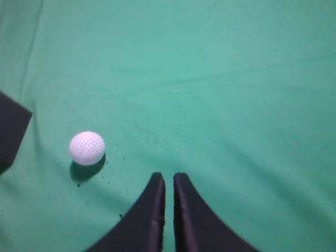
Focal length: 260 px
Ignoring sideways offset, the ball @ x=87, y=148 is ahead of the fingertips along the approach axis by 14.8 cm.
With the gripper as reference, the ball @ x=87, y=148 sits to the left.
